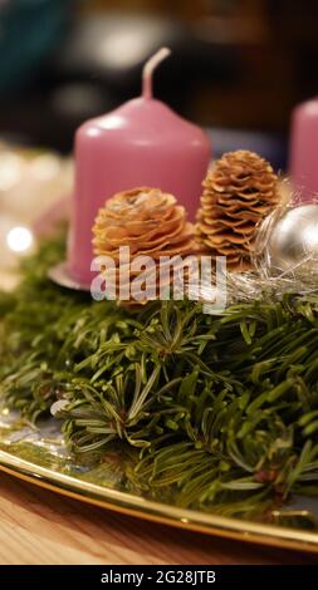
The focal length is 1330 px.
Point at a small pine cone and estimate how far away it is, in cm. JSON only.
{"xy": [235, 206], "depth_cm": 46.7}
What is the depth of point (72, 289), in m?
0.531
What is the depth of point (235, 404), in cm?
41.6
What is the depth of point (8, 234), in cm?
68.4
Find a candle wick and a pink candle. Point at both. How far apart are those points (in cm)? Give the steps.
Candle wick: pixel (151, 69), depth: about 50.6 cm
Pink candle: pixel (133, 162), depth: about 51.2 cm
Offset in the image plane: about 3.5 cm
Depth offset = 51.2 - 50.6 = 0.6 cm
Total distance = sqrt(offset in the image plane^2 + depth offset^2) = sqrt(3.5^2 + 0.6^2) = 3.6 cm
